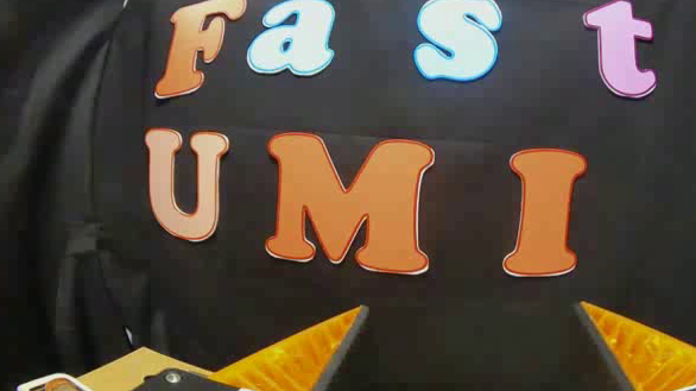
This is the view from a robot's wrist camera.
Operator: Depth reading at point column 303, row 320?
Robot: 857 mm
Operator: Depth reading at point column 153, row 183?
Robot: 1013 mm
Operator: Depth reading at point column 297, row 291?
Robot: 856 mm
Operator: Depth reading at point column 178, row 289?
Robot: 1002 mm
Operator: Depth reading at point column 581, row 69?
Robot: 649 mm
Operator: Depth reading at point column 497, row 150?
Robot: 699 mm
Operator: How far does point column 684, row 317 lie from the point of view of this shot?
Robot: 581 mm
